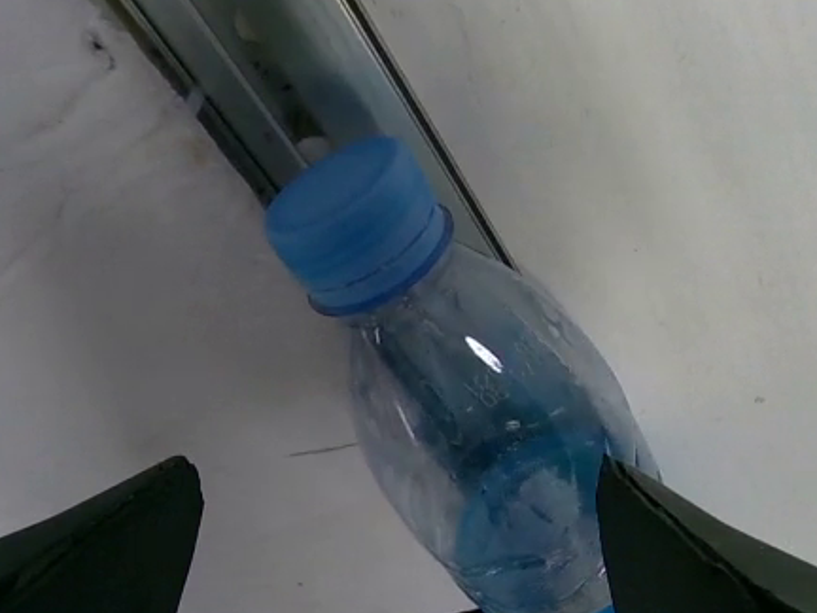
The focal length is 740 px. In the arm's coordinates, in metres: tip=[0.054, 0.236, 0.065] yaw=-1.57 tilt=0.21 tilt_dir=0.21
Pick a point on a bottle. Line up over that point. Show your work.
Bottle: pixel (490, 409)
Spot straight below the gripper: (415, 330)
Offset right in the image ≈ 0.018 m
Offset up in the image ≈ 0.008 m, ignoring height (the point only appears below the landing spot because of the viewpoint)
Image right, in the arm's axes = (cos(yaw), sin(yaw)) = (cos(-1.57), sin(-1.57)) = (0.001, -1.000)
Image up, in the arm's axes = (-sin(yaw), cos(yaw)) = (1.000, 0.001)
Move = offset right × image right + offset up × image up = 0.018 × (0.001, -1.000) + 0.008 × (1.000, 0.001) = (0.008, -0.018) m
New position = tip + move = (0.054, 0.236) + (0.008, -0.018) = (0.062, 0.218) m
Distance to move = √(0.008² + (-0.018)²) = 0.01970 m
Lined up to begin with (within 0.02 m)? 0.01970 < 0.02, so yes
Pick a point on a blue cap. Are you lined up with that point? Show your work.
Blue cap: pixel (360, 227)
Spot straight below the gripper: (415, 330)
Offset right in the image ≈ -0.008 m
Offset up in the image ≈ 0.045 m
Image right, in the arm's axes = (cos(yaw), sin(yaw)) = (cos(-1.57), sin(-1.57)) = (0.001, -1.000)
Image up, in the arm's axes = (-sin(yaw), cos(yaw)) = (1.000, 0.001)
Move = offset right × image right + offset up × image up = -0.008 × (0.001, -1.000) + 0.045 × (1.000, 0.001) = (0.045, 0.008) m
New position = tip + move = (0.054, 0.236) + (0.045, 0.008) = (0.099, 0.244) m
Distance to move = √(0.045² + 0.008²) = 0.046 m
Lined up (within 0.02 m)? 0.046 ≥ 0.02, so no
